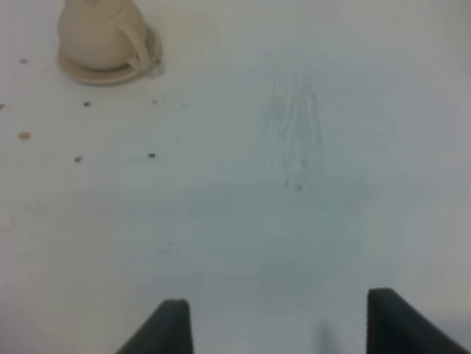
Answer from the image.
the teapot horizontal side vs hand	left
TCP line-up move for the handle	4 in to the left, 0 in up
the teapot z distance from camera	19 in
Gripper-view vertical move to the teapot	up
range to the handle	20 in
